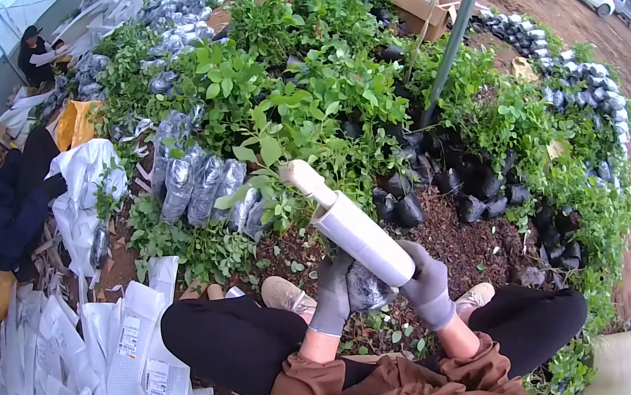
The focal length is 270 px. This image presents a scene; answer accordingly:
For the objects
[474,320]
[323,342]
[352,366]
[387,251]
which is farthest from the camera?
[474,320]

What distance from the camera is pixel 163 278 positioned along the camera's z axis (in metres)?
0.698

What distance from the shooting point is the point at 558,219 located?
0.776 metres

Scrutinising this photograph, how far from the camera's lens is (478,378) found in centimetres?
28.9

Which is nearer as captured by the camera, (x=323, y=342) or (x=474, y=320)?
(x=323, y=342)

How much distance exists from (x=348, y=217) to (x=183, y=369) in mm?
615

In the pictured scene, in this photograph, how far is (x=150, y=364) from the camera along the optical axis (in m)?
0.520

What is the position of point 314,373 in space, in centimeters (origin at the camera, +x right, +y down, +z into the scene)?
(-0.6, 25.4, 33.6)

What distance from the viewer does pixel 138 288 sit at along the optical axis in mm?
610

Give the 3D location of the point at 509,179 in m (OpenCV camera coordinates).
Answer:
(0.715, -0.085, 0.820)

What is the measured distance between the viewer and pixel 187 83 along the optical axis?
93.6 cm

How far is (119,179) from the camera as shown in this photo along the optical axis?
867 mm

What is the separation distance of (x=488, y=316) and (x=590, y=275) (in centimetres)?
59.6

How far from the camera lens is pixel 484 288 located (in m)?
0.705

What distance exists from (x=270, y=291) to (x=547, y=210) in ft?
3.660

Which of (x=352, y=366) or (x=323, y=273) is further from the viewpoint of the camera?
(x=352, y=366)

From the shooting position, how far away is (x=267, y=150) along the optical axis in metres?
0.378

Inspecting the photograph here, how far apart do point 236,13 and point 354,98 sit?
53.4 centimetres

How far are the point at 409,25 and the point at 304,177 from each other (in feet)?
5.335

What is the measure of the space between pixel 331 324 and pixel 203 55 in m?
0.618

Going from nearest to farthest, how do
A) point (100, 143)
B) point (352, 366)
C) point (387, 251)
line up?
point (387, 251), point (352, 366), point (100, 143)

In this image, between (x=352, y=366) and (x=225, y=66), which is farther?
(x=225, y=66)

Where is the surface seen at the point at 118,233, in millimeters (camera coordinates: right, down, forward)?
(-753, 112, 826)
